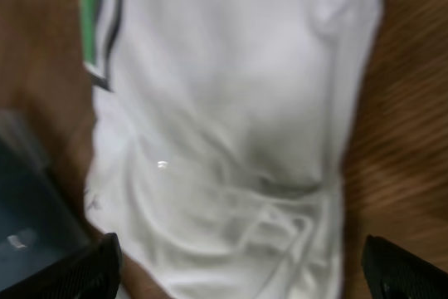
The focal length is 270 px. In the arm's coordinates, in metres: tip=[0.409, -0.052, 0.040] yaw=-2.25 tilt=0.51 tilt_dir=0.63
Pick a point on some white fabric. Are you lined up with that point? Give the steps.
White fabric: pixel (226, 113)
Spot straight below the gripper: (276, 213)
Error right in the image ~ -0.018 m
Error up in the image ~ 0.043 m
Image right, in the arm's axes = (cos(yaw), sin(yaw)) = (cos(-2.25), sin(-2.25)) = (-0.628, -0.778)
Image up, in the arm's axes = (-sin(yaw), cos(yaw)) = (0.778, -0.628)
Move = error right * image right + error up * image up = -0.018 * (-0.628, -0.778) + 0.043 * (0.778, -0.628) = (0.045, -0.013) m
Target = tip + move = (0.409, -0.052) + (0.045, -0.013) = (0.454, -0.065) m
Distance to move = sqrt(0.045**2 + (-0.013)**2) = 0.047 m
Lined up (within 0.02 m)? 0.047 >= 0.02, so no
